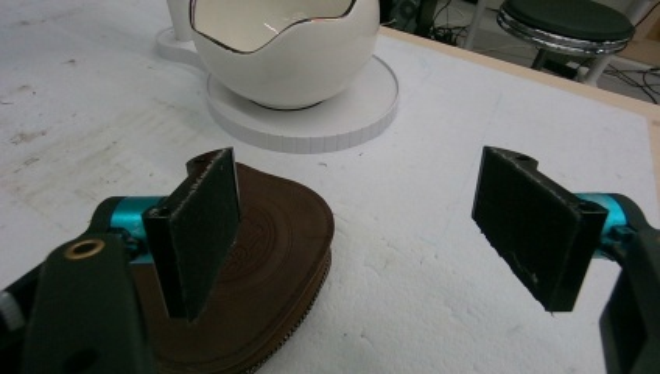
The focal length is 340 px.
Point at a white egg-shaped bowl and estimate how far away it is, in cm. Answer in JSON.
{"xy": [285, 50], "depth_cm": 19.7}
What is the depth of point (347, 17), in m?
0.199
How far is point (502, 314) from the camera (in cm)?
16.9
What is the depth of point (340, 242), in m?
0.195
